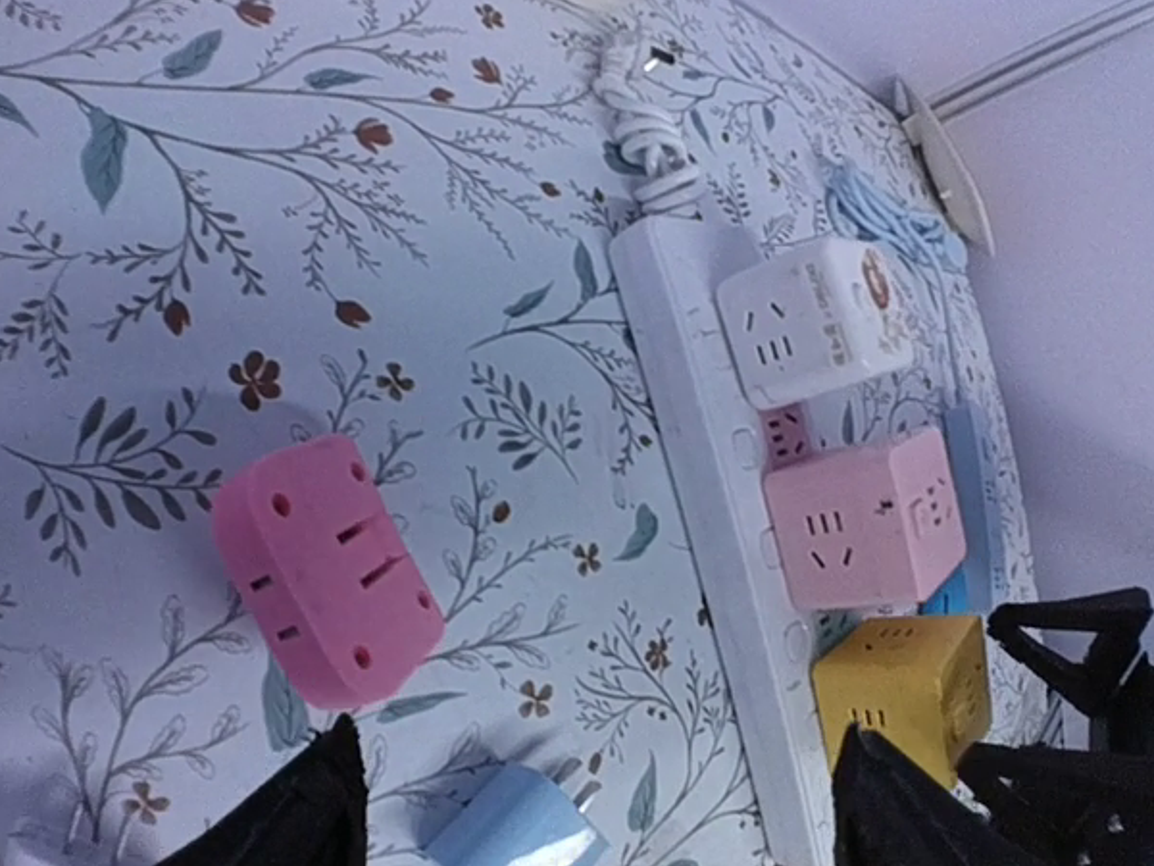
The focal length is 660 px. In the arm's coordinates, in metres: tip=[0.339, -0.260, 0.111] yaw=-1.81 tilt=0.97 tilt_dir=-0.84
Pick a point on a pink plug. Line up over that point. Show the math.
Pink plug: at (320, 562)
Going straight down, the gripper lands at: (367, 699)
Gap right in the image ≈ -0.026 m
Gap up in the image ≈ 0.036 m
Image right, in the arm's axes = (cos(yaw), sin(yaw)) = (cos(-1.81), sin(-1.81)) = (-0.237, -0.972)
Image up, in the arm's axes = (-sin(yaw), cos(yaw)) = (0.972, -0.237)
Move = gap right × image right + gap up × image up = -0.026 × (-0.237, -0.972) + 0.036 × (0.972, -0.237) = (0.041, 0.017) m
Goal = tip + move = (0.339, -0.260) + (0.041, 0.017) = (0.380, -0.243) m
Length of the move = √(0.041² + 0.017²) = 0.044 m
Lined up to begin with (within 0.02 m)? 0.044 ≥ 0.02, so no
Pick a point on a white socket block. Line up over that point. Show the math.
White socket block: at (816, 316)
Going straight down, the gripper lands at: (367, 699)
Gap right in the image ≈ 0.126 m
Gap up in the image ≈ 0.132 m
Image right, in the arm's axes = (cos(yaw), sin(yaw)) = (cos(-1.81), sin(-1.81)) = (-0.237, -0.972)
Image up, in the arm's axes = (-sin(yaw), cos(yaw)) = (0.972, -0.237)
Move = gap right × image right + gap up × image up = 0.126 × (-0.237, -0.972) + 0.132 × (0.972, -0.237) = (0.098, -0.154) m
Goal = tip + move = (0.339, -0.260) + (0.098, -0.154) = (0.437, -0.414) m
Length of the move = √(0.098² + (-0.154)²) = 0.183 m
Lined up to begin with (within 0.02 m)? 0.183 ≥ 0.02, so no
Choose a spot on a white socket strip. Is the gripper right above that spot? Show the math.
White socket strip: at (670, 262)
Going straight down, the gripper lands at: (367, 699)
Gap right in the image ≈ 0.096 m
Gap up in the image ≈ 0.163 m
Image right, in the arm's axes = (cos(yaw), sin(yaw)) = (cos(-1.81), sin(-1.81)) = (-0.237, -0.972)
Image up, in the arm's axes = (-sin(yaw), cos(yaw)) = (0.972, -0.237)
Move = gap right × image right + gap up × image up = 0.096 × (-0.237, -0.972) + 0.163 × (0.972, -0.237) = (0.136, -0.132) m
Goal = tip + move = (0.339, -0.260) + (0.136, -0.132) = (0.475, -0.392) m
Length of the move = √(0.136² + (-0.132)²) = 0.190 m
Lined up (within 0.02 m)? 0.190 ≥ 0.02, so no
